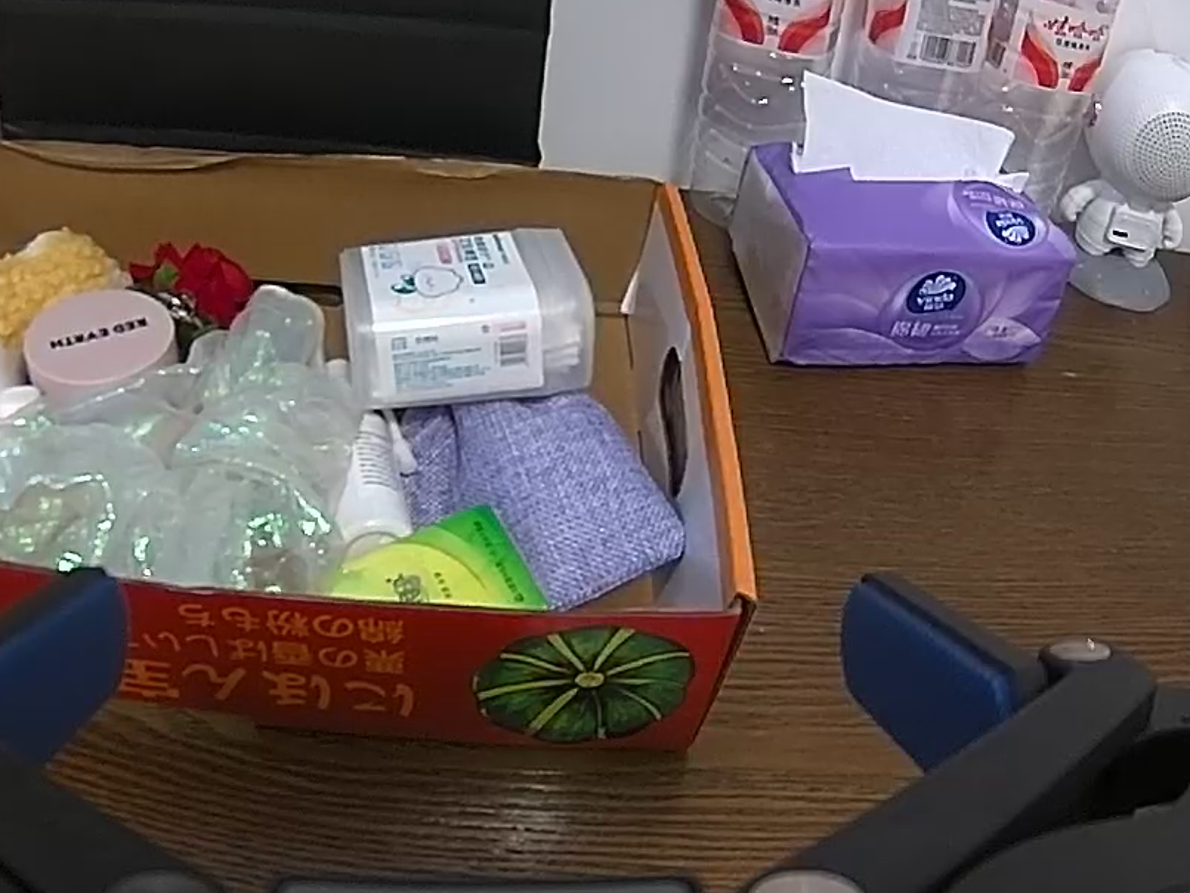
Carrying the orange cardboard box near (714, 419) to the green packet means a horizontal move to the left in the frame.
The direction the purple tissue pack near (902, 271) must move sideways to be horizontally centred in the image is left.
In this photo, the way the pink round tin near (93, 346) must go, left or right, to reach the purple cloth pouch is right.
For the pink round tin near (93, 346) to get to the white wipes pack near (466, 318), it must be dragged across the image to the right.
